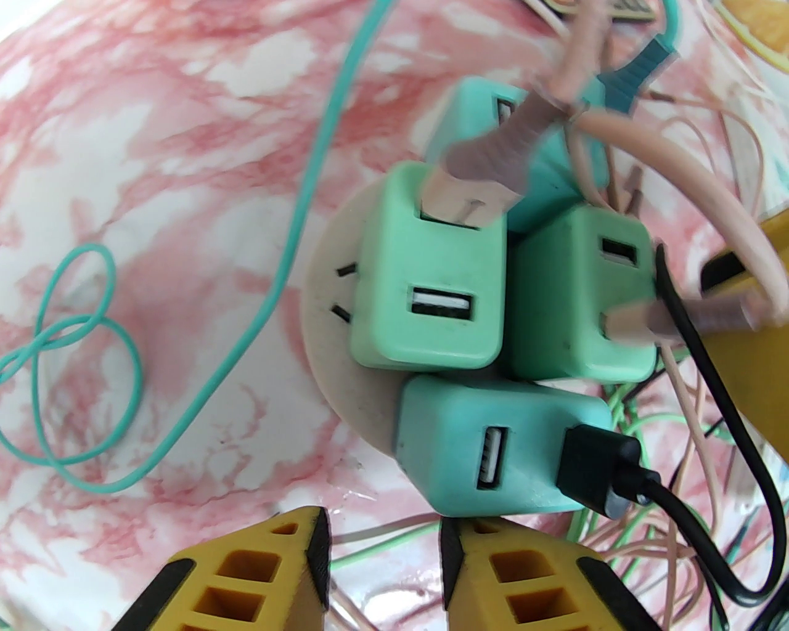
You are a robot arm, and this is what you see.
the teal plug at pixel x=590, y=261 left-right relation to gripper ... right
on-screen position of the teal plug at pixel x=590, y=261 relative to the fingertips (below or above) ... above
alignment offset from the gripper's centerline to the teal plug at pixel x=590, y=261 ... right 0.051 meters, up 0.056 meters
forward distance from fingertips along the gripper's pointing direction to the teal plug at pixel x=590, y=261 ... 0.016 meters
